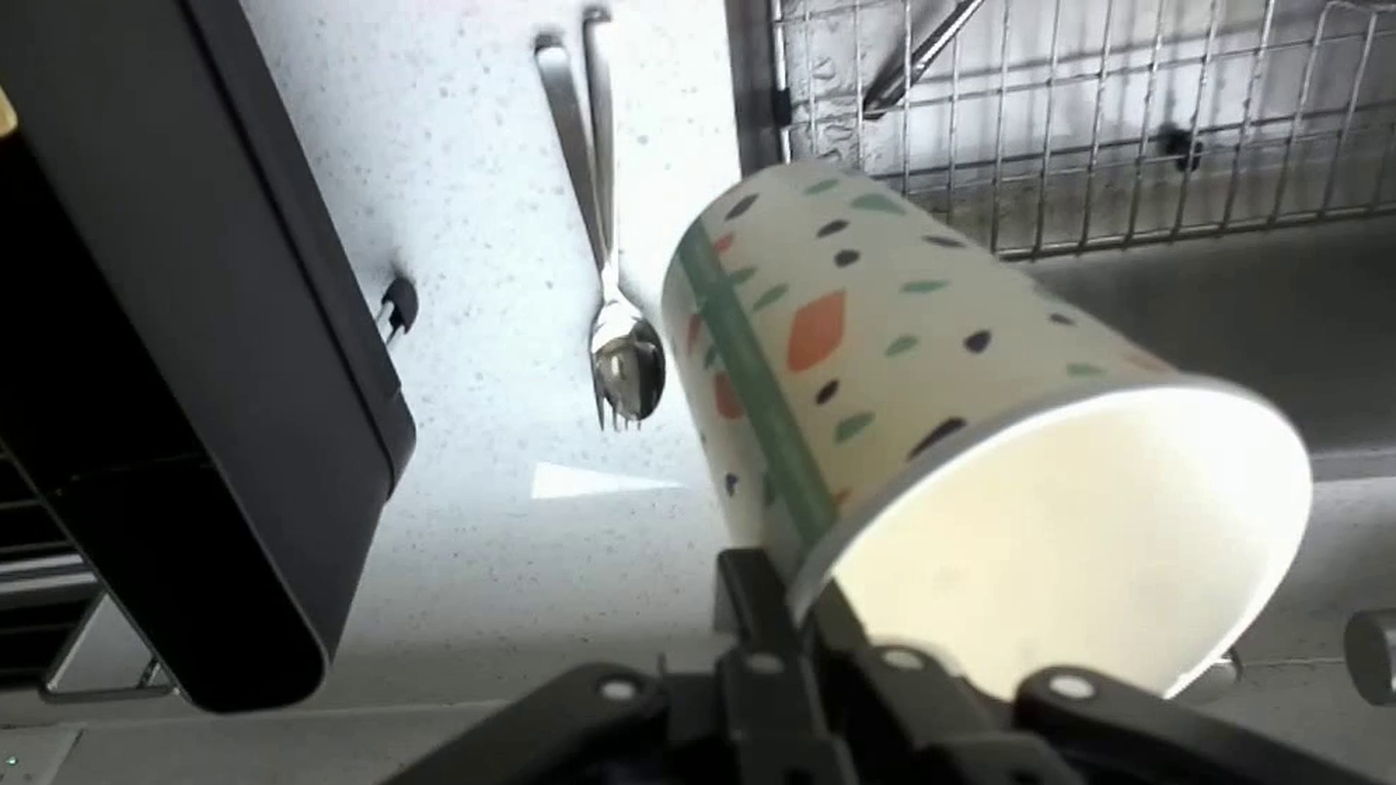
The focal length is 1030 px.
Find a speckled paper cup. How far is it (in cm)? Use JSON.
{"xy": [910, 330], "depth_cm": 15.6}
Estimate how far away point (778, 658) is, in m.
0.130
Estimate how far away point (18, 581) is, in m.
0.474
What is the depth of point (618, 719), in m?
0.114
